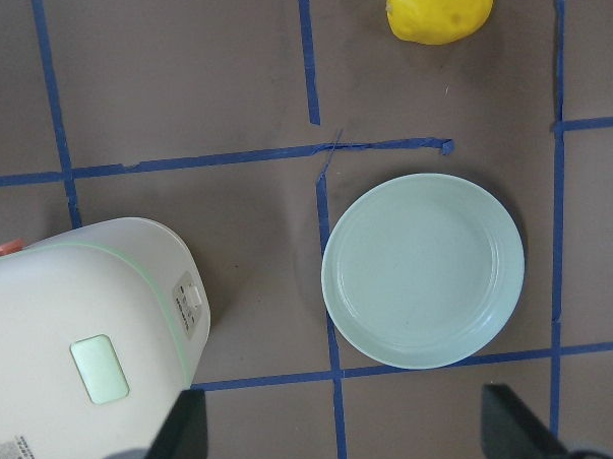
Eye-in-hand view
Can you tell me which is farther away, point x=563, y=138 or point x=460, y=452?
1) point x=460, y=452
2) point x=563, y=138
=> 1)
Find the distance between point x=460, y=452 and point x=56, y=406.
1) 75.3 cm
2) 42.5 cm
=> 2)
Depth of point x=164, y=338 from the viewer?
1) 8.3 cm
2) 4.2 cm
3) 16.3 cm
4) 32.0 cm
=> 4)
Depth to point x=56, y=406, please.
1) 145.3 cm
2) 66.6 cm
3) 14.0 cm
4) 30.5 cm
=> 4)
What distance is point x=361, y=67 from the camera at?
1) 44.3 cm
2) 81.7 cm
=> 1)
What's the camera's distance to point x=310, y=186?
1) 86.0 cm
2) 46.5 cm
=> 2)
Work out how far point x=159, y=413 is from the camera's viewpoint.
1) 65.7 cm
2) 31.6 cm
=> 2)
